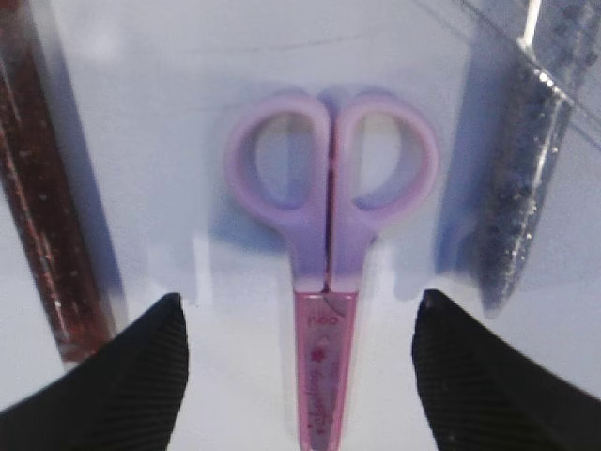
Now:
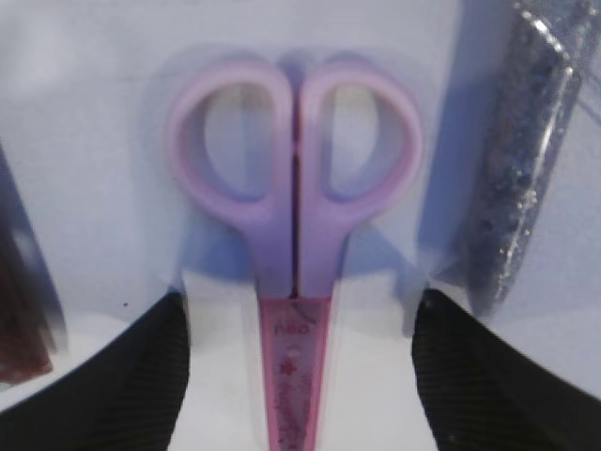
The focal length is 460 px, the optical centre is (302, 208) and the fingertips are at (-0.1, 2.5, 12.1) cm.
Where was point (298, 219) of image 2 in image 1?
[331, 224]
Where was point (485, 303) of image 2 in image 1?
[493, 298]
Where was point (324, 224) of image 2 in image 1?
[353, 228]
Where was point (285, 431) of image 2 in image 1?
[314, 416]
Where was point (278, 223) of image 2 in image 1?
[314, 226]
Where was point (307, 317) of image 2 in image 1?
[337, 310]
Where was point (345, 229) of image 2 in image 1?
[371, 233]
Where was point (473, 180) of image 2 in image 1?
[483, 194]
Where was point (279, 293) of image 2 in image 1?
[313, 288]
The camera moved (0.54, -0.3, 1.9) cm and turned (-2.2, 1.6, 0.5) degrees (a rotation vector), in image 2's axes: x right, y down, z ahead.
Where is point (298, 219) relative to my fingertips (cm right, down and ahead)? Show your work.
Same point in image 1: (331, 224)
Lens distortion: small
Without the rotation = (331, 224) rotated by (2.2, -1.6, -0.5) degrees = (318, 206)
Parallax in x = 318 - 298 = 20 px
Pixels from centre = 318 - 302 = 16 px
Depth = (focal length × move right - pixels from centre × move ahead) / parallax = (460 × 0.54 - 16 × 1.9) / 20 = (248.4 - 30.4) / 20 = 218 / 20 = 10.9 cm
Right of the camera = (x - centre x) × depth / focal length = (298 - 302) × 10.9 / 460 = -0.1 cm
Down from the camera = (y - centre y) × depth / focal length = (219 - 208) × 10.9 / 460 = 0.3 cm
From the fingertips = (right, down, depth) - fingertips = (-0.1, 0.3, 10.9) - (-0.1, 2.5, 12.1) = (0.0, -2.2, -1.2) cm
Would closing now pinch that exact spot? no
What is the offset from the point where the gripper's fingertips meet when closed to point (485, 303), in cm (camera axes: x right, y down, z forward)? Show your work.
Same point in image 1: (493, 298)
Lens distortion: small
Without the rotation = (493, 298) rotated by (2.2, -1.6, -0.5) degrees = (478, 277)
Parallax in y = 277 - 303 = -26 px
Pixels from centre = 277 - 208 = 69 px
Depth = (focal length × move down - pixels from centre × move ahead) / parallax = (460 × (-0.3) - 69 × 1.9) / (-26) = (-138 - 131.1) / (-26) = -269.1 / (-26) = 10.4 cm
Right of the camera = (x - centre x) × depth / focal length = (485 - 302) × 10.4 / 460 = 4.1 cm
Down from the camera = (y - centre y) × depth / focal length = (303 - 208) × 10.4 / 460 = 2.1 cm
From the fingertips = (right, down, depth) - fingertips = (4.1, 2.1, 10.4) - (-0.1, 2.5, 12.1) = (4.2, -0.4, -1.7) cm
Would closing now pinch that exact spot? maybe
